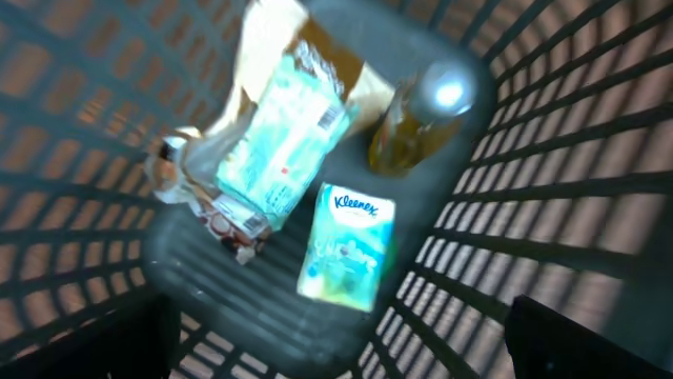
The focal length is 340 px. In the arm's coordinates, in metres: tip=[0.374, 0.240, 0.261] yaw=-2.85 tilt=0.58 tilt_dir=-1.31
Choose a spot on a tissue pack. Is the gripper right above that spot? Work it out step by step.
Tissue pack: at (347, 247)
Spot straight below the gripper: (331, 266)
Gap right in the image: about 0.010 m
Gap up in the image: about 0.013 m
Image right, in the arm's axes = (cos(yaw), sin(yaw)) = (cos(-2.85), sin(-2.85)) = (-0.958, -0.287)
Image up, in the arm's axes = (-sin(yaw), cos(yaw)) = (0.287, -0.958)
Move = gap right * image right + gap up * image up = 0.010 * (-0.958, -0.287) + 0.013 * (0.287, -0.958) = (-0.006, -0.015) m
Goal = tip + move = (0.374, 0.240) + (-0.006, -0.015) = (0.368, 0.225) m
Length of the move = sqrt((-0.006)^2 + (-0.015)^2) = 0.016 m
Lined up (within 0.02 m)? 0.016 < 0.02, so yes
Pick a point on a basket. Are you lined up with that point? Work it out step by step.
Basket: at (547, 158)
Spot straight below the gripper: (331, 266)
Gap right in the image: about 0.132 m
Gap up in the image: about 0.069 m
Image right, in the arm's axes = (cos(yaw), sin(yaw)) = (cos(-2.85), sin(-2.85)) = (-0.958, -0.287)
Image up, in the arm's axes = (-sin(yaw), cos(yaw)) = (0.287, -0.958)
Move = gap right * image right + gap up * image up = 0.132 * (-0.958, -0.287) + 0.069 * (0.287, -0.958) = (-0.107, -0.104) m
Goal = tip + move = (0.374, 0.240) + (-0.107, -0.104) = (0.267, 0.136) m
Length of the move = sqrt((-0.107)^2 + (-0.104)^2) = 0.149 m
Lined up (within 0.02 m)? 0.149 >= 0.02, so no
